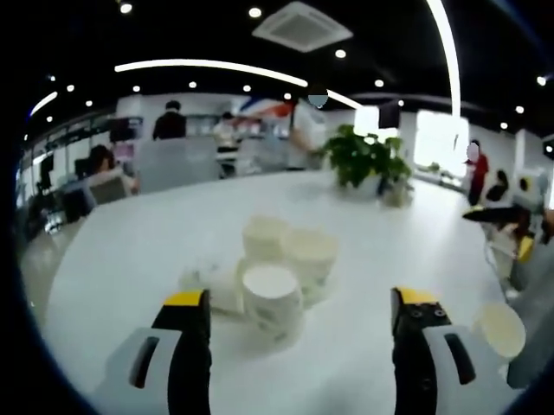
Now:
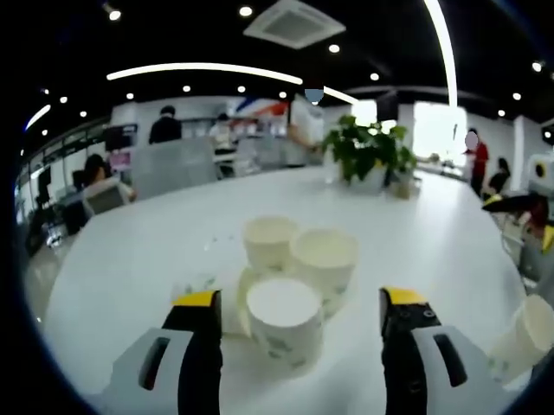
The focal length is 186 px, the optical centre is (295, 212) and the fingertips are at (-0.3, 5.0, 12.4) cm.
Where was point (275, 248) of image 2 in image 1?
[269, 242]
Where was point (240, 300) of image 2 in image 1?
[236, 284]
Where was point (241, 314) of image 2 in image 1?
[236, 296]
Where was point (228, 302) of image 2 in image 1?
[226, 285]
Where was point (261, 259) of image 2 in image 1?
[257, 252]
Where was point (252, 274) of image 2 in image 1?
[248, 262]
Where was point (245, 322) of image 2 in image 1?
[240, 302]
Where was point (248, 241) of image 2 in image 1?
[244, 235]
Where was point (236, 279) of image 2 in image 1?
[234, 267]
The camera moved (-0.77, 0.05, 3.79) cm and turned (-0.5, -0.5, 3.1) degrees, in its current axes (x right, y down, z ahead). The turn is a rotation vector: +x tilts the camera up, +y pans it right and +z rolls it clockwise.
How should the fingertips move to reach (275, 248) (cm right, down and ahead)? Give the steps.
Match in image 1: (269, 242)
Lens distortion: small
Without the rotation = (269, 242) rotated by (0.5, 0.5, -3.1) degrees = (272, 242)
Parallax in y = 242 - 248 = -6 px, too small to triangulate
Depth by eye ≈ 18.9 cm
Right of the camera = (x - centre x) * depth / focal length = (275 - 295) * 18.9 / 186 = -2.0 cm
Down from the camera = (y - centre y) * depth / focal length = (248 - 212) * 18.9 / 186 = 3.7 cm
From the fingertips = (right, down, depth) - fingertips = (-2.0, 3.7, 18.9) - (-0.3, 5.0, 12.4) = (-1.7, -1.3, 6.5) cm
Between the fingers? no
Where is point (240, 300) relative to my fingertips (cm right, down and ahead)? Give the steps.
Match in image 1: (236, 284)
Lens distortion: too large to triangulate
Depth by eye ≈ 14.3 cm
Right of the camera ≈ -4.8 cm
Down from the camera ≈ 7.6 cm
From the fingertips = (right, down, depth) - fingertips = (-4.8, 7.6, 14.3) - (-0.3, 5.0, 12.4) = (-4.5, 2.6, 1.9) cm
Between the fingers? no
